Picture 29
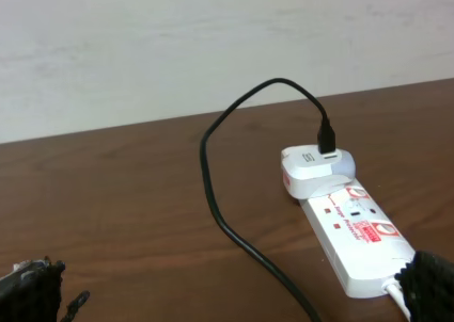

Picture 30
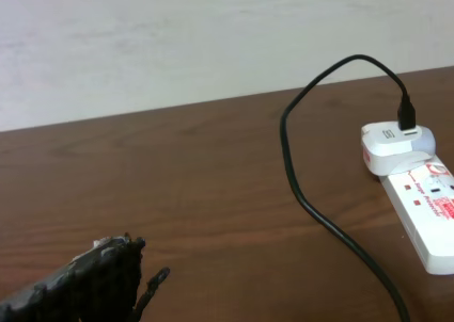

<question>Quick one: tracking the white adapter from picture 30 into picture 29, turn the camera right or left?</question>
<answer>Left.</answer>
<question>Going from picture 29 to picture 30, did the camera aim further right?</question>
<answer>No.</answer>
